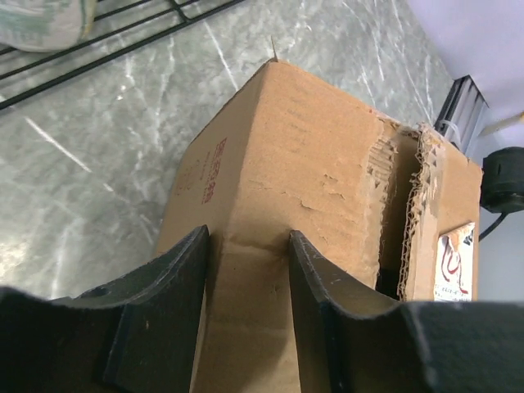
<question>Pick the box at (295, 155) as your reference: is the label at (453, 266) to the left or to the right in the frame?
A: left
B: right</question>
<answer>B</answer>
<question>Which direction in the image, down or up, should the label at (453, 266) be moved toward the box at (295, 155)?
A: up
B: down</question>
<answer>A</answer>
